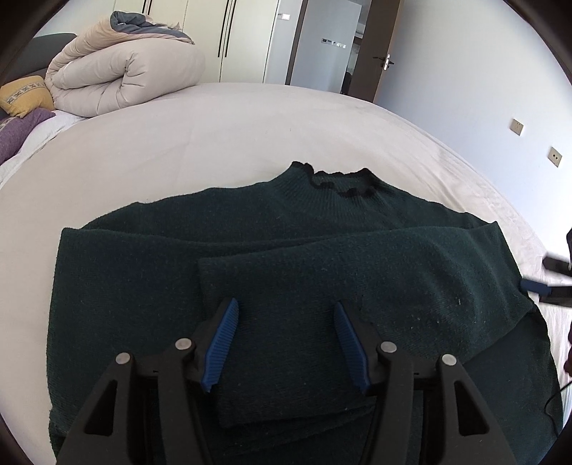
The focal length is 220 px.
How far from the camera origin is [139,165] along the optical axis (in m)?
0.206

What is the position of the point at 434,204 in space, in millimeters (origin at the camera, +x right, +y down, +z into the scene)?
(181, -54, 224)

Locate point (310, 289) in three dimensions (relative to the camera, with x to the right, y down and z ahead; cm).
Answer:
(1.3, 2.3, 11.8)

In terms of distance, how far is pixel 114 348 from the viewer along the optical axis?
0.250 feet

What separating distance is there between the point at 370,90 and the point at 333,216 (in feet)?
6.903

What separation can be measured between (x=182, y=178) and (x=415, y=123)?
179.5 cm

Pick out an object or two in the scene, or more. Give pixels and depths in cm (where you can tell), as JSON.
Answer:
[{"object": "white bed", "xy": [215, 136], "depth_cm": 27.7}, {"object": "dark door", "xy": [379, 54]}, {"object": "rolled beige duvet", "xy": [122, 75]}, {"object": "dark green knit sweater", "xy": [150, 286], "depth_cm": 10.3}]

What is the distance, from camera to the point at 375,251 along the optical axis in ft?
0.446

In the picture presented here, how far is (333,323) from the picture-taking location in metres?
0.108

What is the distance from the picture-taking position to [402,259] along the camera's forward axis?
135 mm

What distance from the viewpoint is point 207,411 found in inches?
3.03

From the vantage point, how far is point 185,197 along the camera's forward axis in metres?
0.151

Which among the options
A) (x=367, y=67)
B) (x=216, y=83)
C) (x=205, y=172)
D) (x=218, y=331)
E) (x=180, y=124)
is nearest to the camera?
(x=218, y=331)

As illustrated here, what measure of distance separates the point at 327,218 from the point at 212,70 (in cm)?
196.0

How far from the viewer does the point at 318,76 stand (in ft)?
7.591

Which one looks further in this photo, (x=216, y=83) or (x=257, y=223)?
(x=216, y=83)

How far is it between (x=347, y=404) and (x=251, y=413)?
0.046 metres
